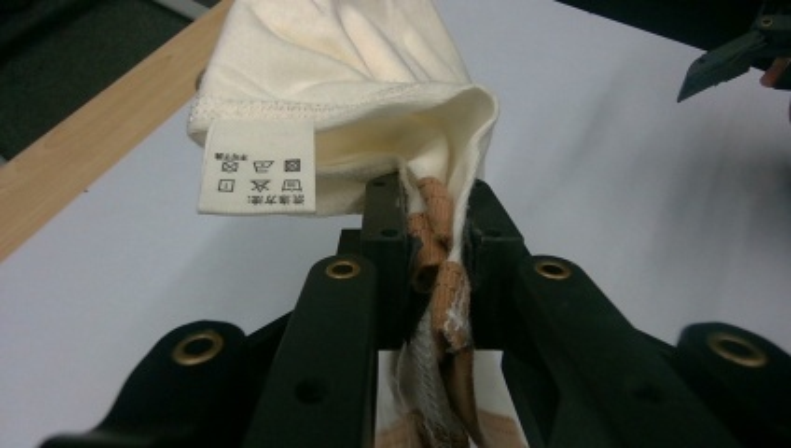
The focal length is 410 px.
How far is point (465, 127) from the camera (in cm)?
10.4
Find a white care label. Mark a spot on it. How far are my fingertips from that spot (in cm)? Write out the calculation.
Where the fingertips would meet: pixel (431, 231), depth ≈ 11.2 cm
White care label: pixel (260, 154), depth ≈ 9.3 cm
Forward = object depth − fingertip depth = 9.3 − 11.2 = -1.9 cm
Right of the fingertips ≈ -4.1 cm
Down from the fingertips ≈ -1.8 cm
Total distance = √(forward² + right² + down²) = √((-1.9)² + (-4.1)² + (-1.8)²) = 4.9 cm
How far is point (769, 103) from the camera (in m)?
0.340
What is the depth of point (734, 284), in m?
0.270
